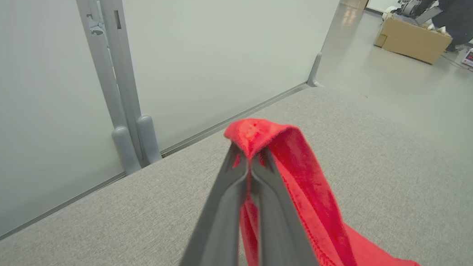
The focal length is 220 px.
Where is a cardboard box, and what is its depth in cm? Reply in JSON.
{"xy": [412, 40], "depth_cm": 213.5}
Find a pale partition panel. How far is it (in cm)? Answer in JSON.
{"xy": [205, 40], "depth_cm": 59.2}
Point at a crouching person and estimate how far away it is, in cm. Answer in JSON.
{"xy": [460, 2], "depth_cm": 227.2}
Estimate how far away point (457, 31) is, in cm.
241.9
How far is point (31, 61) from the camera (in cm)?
35.3
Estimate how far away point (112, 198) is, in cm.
28.6
